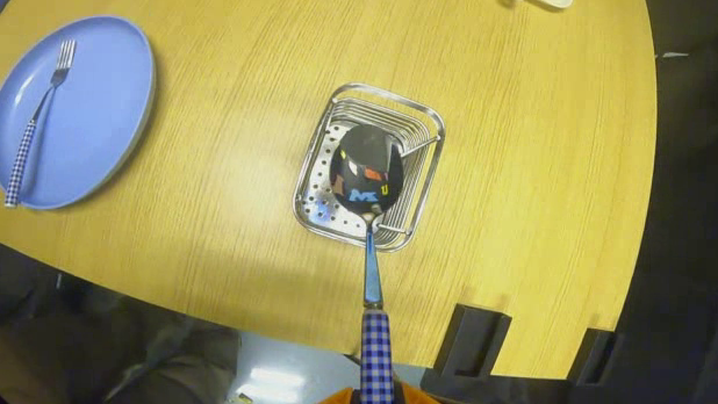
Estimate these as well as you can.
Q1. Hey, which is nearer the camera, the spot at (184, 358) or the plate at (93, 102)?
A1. the plate at (93, 102)

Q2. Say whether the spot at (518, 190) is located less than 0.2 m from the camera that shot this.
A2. no

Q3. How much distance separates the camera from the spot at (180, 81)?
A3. roughly 0.309 m

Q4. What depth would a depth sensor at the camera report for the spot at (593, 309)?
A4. roughly 0.345 m

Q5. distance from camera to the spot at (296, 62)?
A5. roughly 0.321 m

